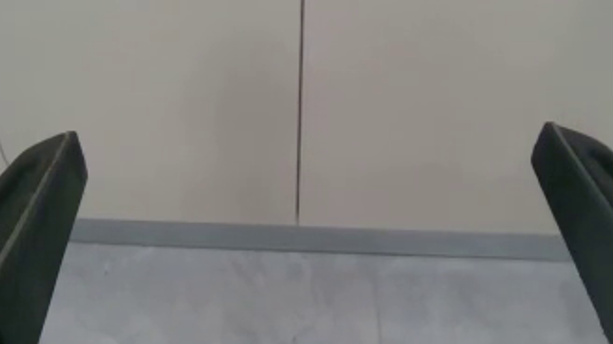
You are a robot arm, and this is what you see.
1. Order the spot at pixel (249, 187) and the pale cabinet fronts at pixel (475, 19) by distance to the camera: which is closest?
Depth-wise, of the spot at pixel (249, 187) and the pale cabinet fronts at pixel (475, 19), the nearer is the pale cabinet fronts at pixel (475, 19).
2. I'd like the distance from the camera to the spot at pixel (167, 14). I need it in cm.
Measured from the camera, the spot at pixel (167, 14) is 68.3 cm away.
3. I want to know how far the spot at pixel (436, 333) is from the camera. I need it in cm.
The spot at pixel (436, 333) appears at a camera distance of 91.3 cm.
4. camera to the spot at pixel (225, 75) distance pls
I need it in cm.
In camera coordinates, the spot at pixel (225, 75) has a depth of 73.9 cm.
